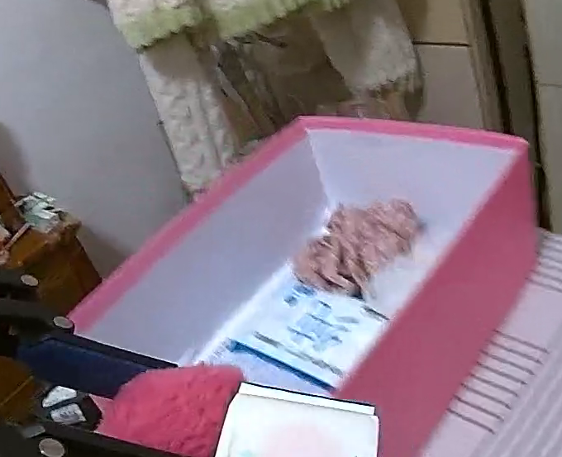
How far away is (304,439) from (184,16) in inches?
33.68

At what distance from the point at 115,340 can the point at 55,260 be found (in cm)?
79.3

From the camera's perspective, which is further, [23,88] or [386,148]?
[23,88]

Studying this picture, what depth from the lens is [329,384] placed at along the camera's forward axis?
38.6 cm

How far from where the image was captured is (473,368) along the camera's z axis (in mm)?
379

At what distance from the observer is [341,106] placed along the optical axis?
50.00 inches

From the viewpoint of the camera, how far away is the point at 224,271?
476 mm

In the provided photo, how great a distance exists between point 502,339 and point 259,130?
1.222 m

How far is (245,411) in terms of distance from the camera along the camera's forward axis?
0.524 feet

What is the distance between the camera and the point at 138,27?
90.0 cm

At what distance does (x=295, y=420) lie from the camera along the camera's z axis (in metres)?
0.159

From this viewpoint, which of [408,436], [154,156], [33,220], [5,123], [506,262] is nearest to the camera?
[408,436]

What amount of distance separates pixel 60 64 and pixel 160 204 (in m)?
0.488

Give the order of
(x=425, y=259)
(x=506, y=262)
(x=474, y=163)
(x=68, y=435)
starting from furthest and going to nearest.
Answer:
(x=425, y=259) → (x=474, y=163) → (x=506, y=262) → (x=68, y=435)

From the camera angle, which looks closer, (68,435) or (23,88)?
(68,435)

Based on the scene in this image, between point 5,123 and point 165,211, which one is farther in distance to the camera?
point 165,211

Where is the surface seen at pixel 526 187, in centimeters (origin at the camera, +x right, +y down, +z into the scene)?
(16.4, -3.4, 39.6)

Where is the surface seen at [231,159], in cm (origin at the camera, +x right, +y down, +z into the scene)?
(-8.8, -12.7, 111.2)

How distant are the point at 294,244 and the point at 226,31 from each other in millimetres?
573

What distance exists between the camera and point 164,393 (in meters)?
0.179

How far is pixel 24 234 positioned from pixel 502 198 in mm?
1014

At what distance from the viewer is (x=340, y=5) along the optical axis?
1.096m

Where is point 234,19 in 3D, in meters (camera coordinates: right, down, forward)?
(-0.074, -0.347, 0.970)
